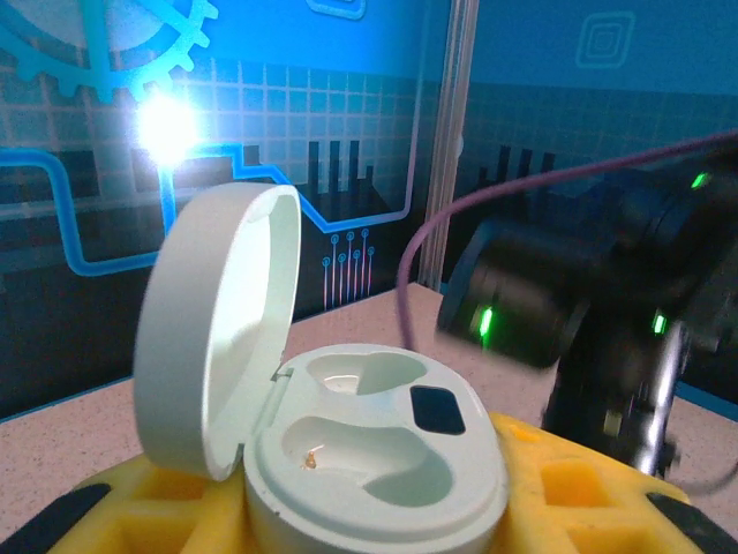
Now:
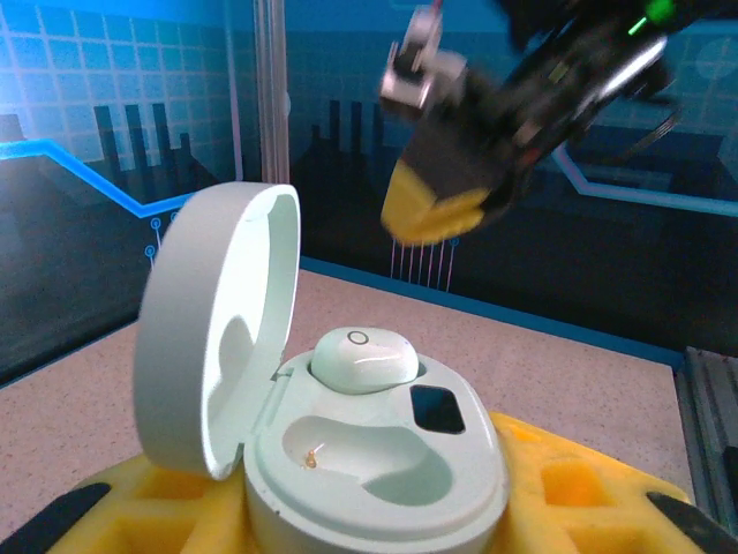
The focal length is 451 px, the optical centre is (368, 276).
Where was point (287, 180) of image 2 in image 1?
[448, 214]
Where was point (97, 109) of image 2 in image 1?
[311, 143]
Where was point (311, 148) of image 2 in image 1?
[476, 188]
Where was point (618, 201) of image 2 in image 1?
out of view
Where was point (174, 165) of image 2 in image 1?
[357, 192]
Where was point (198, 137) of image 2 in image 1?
[380, 170]
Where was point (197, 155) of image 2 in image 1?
[377, 185]
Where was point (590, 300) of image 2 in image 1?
out of view
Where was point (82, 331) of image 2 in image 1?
hidden
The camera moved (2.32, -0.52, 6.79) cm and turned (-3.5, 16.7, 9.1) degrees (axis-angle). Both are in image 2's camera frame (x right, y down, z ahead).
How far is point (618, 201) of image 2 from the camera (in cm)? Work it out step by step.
Match in image 1: out of view, so can't triangulate
Estimated depth ≈ 62.3 cm
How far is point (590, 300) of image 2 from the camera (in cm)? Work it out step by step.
Match in image 1: out of view, so can't triangulate
Estimated depth ≈ 68.8 cm
